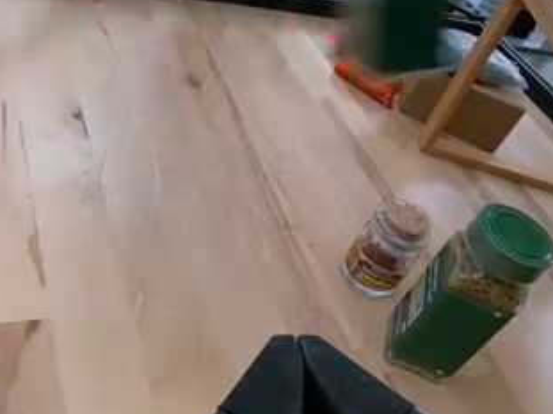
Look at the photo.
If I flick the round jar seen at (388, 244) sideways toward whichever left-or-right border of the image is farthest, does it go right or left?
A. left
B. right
A. left
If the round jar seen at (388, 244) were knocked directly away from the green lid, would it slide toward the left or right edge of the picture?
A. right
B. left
B. left
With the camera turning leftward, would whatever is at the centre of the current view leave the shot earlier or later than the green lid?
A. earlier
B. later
B. later
